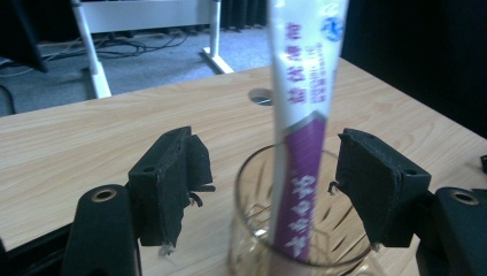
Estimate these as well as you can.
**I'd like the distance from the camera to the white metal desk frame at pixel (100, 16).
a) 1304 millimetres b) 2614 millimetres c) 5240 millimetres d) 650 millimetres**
a)

